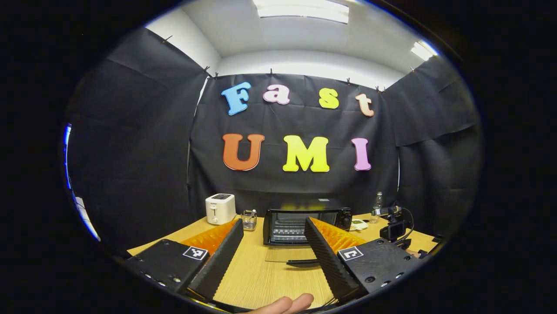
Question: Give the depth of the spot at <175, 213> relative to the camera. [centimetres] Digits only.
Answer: 70.1

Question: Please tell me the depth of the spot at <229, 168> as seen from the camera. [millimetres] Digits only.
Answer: 915

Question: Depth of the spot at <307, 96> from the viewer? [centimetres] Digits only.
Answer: 101.9

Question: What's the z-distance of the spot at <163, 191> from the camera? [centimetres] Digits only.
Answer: 64.4

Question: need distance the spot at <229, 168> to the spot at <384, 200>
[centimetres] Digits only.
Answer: 120.0

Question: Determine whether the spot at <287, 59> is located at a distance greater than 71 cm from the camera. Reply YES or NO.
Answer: YES.

